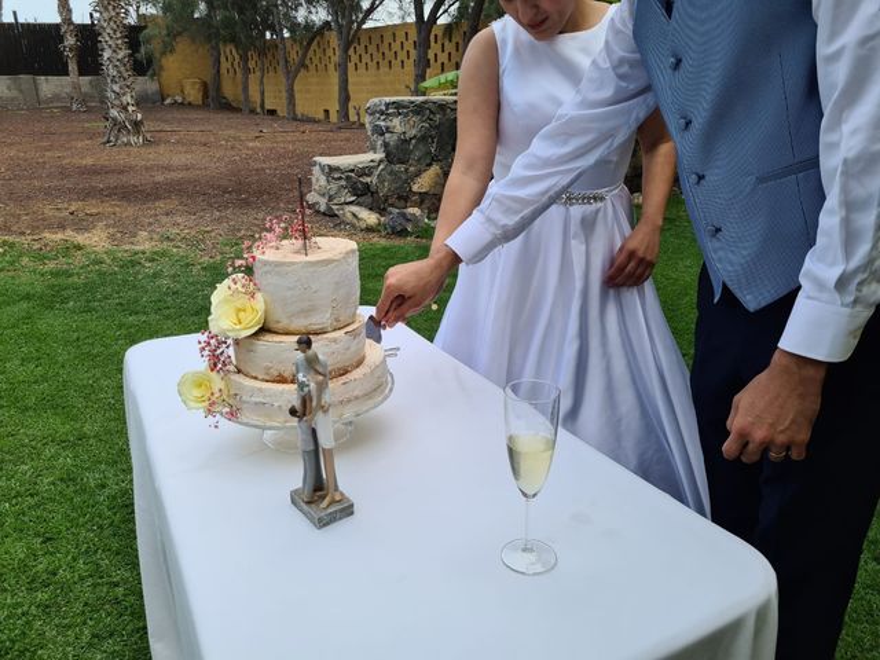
The shirt cuff near (x=822, y=330) closer than the glass cake stand near (x=292, y=433)? -> yes
Work out how far the champagne flute is from the camera's viewpoint. Report lengths in cm. -> 133cm
Would the white wedding cake be more than 80cm from the camera in this shot? -> yes
I need to know which of point (x=24, y=560) and the bride and groom figurine near (x=316, y=439) is farther from the camera. -> point (x=24, y=560)
